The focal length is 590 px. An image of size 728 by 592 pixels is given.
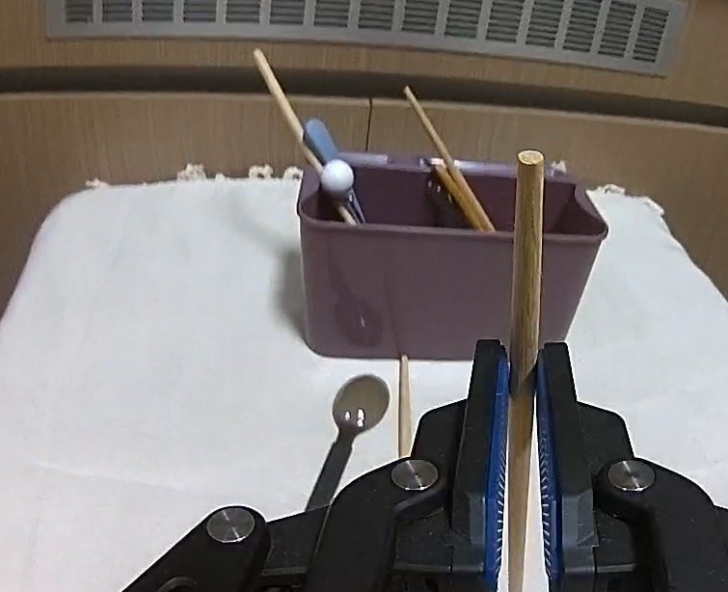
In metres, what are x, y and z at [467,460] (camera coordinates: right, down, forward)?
(0.015, 0.026, 0.090)

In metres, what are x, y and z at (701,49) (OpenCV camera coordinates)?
(0.331, -0.243, 0.484)

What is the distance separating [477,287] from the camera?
357 mm

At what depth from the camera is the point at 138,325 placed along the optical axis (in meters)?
0.40

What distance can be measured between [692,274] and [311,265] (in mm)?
358

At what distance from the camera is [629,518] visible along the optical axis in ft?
0.25

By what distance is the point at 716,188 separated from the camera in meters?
0.60

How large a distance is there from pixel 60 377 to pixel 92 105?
25.6 cm

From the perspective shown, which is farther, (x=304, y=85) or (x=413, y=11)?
(x=304, y=85)

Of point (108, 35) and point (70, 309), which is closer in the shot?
point (70, 309)

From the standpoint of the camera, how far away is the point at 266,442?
33.9cm

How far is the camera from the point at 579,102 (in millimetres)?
527

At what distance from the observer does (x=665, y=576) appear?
0.06 meters

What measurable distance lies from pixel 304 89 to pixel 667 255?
1.222 feet

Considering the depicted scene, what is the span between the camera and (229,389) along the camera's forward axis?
1.202 feet

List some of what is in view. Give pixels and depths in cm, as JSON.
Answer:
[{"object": "upright wooden chopstick", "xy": [527, 280], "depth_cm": 10.8}]

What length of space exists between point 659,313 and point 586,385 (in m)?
0.12
